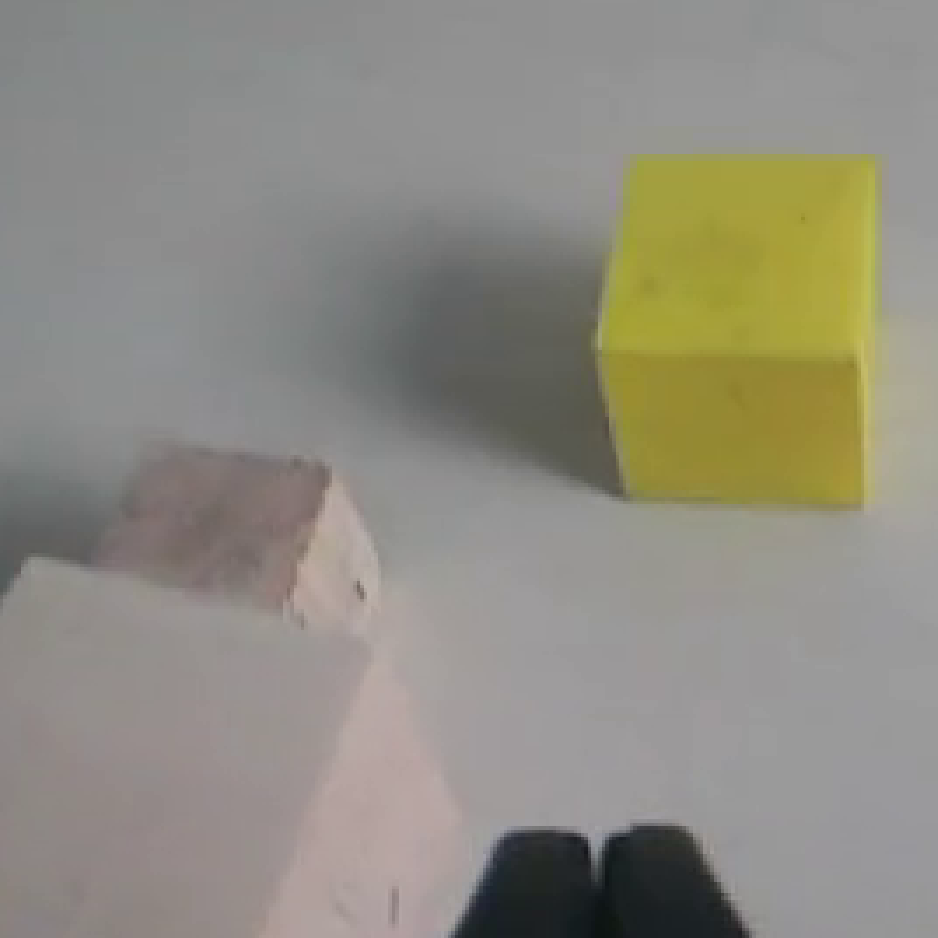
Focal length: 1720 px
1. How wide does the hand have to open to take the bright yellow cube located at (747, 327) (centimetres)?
About 6.3 centimetres across.
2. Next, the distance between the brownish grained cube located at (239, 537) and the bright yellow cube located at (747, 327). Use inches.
Looks like 4.9 inches.
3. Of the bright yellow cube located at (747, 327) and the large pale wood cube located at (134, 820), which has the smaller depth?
That would be the large pale wood cube.
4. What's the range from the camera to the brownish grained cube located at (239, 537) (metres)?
Its depth is about 0.389 metres.
